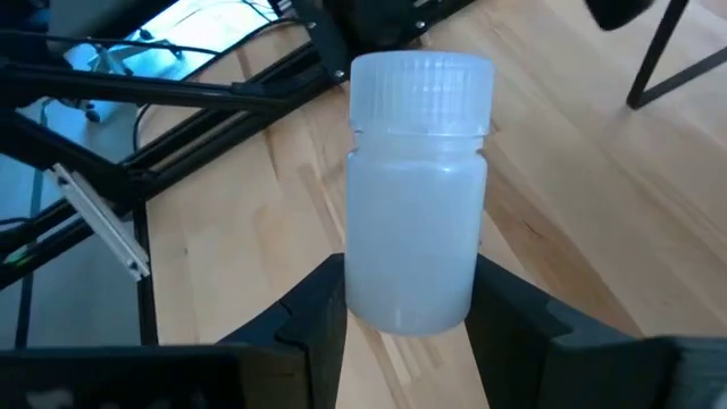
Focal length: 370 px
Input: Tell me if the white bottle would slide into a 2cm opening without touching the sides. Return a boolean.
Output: false
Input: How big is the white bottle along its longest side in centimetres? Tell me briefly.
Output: Around 6.5cm long.
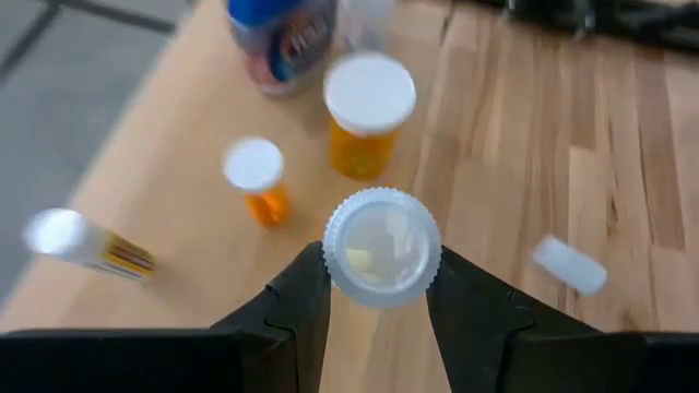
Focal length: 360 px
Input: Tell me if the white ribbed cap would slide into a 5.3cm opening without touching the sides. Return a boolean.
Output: true
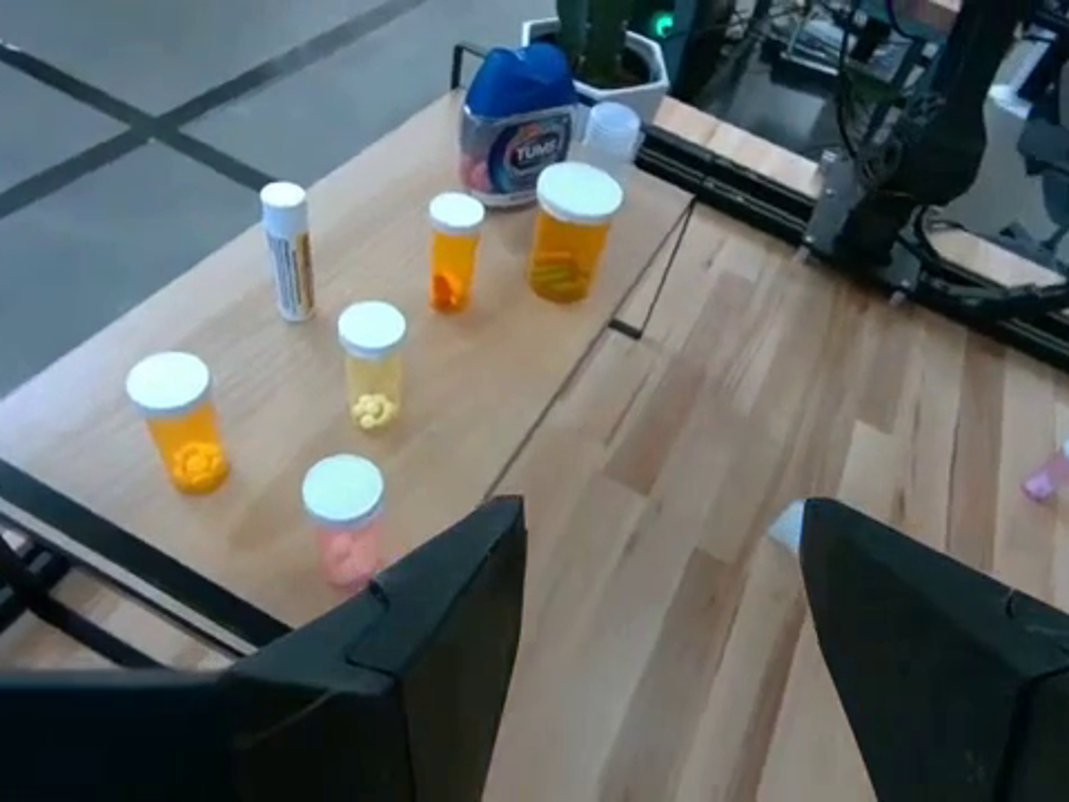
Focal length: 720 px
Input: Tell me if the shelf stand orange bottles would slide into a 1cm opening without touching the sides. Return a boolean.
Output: false
